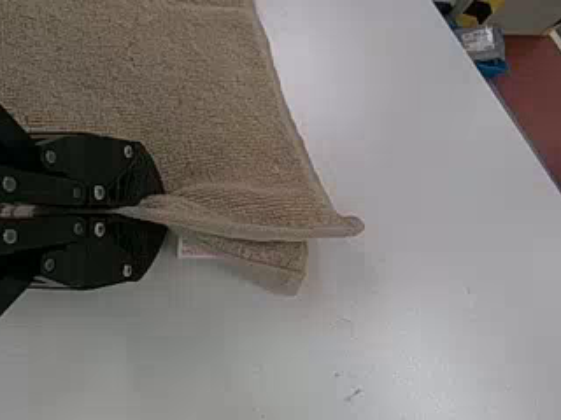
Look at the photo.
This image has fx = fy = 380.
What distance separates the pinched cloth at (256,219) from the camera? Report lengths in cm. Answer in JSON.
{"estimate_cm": 22.0}
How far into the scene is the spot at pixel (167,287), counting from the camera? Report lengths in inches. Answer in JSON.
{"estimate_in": 7.6}
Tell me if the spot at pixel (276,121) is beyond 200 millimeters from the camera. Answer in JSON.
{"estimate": true}
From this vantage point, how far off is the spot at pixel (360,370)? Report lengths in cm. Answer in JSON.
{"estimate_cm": 20.7}
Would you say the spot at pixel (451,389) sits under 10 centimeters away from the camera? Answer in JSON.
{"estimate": false}
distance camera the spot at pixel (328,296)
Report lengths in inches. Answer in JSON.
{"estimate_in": 8.7}
